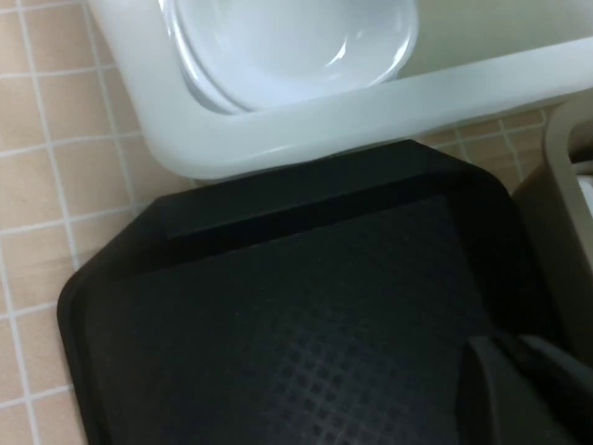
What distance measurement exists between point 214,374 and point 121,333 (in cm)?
5.9

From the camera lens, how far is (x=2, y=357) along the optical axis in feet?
1.020

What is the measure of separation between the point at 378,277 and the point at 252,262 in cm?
8.4

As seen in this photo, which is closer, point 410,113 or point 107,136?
point 410,113

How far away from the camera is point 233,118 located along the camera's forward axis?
0.220 meters

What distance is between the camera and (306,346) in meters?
0.345

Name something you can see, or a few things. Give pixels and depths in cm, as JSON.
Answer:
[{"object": "grey-brown box", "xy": [566, 203], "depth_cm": 30.8}, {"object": "plates", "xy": [294, 42], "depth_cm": 33.8}, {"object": "tray", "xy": [294, 309], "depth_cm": 35.0}]

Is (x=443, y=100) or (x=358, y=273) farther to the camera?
(x=358, y=273)

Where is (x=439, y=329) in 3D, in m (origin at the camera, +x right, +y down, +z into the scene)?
(0.094, 0.070, 0.367)

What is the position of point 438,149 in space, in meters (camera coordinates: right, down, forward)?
(0.101, -0.052, 0.400)

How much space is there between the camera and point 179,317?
0.334 metres

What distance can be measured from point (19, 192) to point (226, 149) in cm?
18.2

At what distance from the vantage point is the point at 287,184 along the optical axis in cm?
33.9

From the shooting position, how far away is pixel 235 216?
32.7 cm

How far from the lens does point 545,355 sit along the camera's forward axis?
9.7 centimetres

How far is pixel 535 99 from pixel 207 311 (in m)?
0.213

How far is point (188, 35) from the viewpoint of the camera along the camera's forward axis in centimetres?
28.9
